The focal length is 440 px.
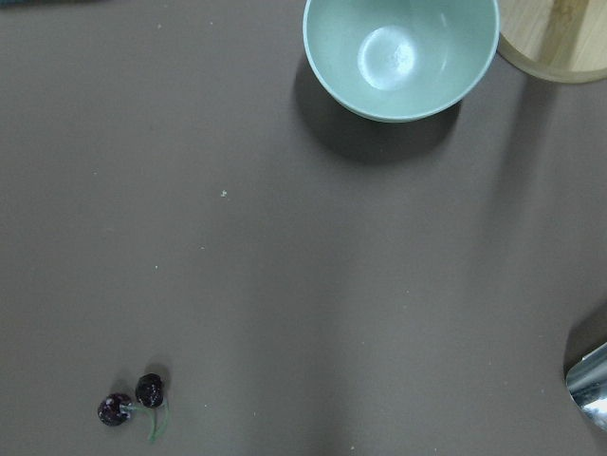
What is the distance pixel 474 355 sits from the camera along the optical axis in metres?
0.344

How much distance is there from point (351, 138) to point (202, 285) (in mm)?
174

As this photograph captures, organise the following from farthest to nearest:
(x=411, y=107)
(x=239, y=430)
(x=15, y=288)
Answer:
1. (x=15, y=288)
2. (x=239, y=430)
3. (x=411, y=107)

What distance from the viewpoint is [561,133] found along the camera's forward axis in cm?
34.7

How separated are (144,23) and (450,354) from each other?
0.379m

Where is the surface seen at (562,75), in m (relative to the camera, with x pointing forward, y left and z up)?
(0.344, -0.203, 0.119)

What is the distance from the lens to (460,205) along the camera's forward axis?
1.151 ft

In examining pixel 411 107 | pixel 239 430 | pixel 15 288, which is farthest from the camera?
pixel 15 288

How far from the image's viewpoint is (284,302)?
35.9 cm

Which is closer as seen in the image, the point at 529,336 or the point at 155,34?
the point at 529,336

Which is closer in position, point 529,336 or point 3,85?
point 529,336

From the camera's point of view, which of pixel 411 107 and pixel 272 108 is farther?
pixel 272 108

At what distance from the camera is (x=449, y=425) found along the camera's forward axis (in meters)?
0.343

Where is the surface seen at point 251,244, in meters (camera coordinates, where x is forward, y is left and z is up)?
(0.364, 0.044, -0.015)

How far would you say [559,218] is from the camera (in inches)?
13.53

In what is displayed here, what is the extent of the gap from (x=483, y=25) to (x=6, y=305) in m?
0.446

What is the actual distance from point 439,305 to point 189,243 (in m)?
0.211

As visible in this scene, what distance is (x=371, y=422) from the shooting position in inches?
13.70

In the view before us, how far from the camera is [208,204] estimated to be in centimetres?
36.9

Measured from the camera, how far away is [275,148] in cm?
36.6

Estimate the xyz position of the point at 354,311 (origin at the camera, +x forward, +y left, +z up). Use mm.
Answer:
(354, -40, -68)

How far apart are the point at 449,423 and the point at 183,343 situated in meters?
0.222

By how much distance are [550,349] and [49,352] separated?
0.410 metres
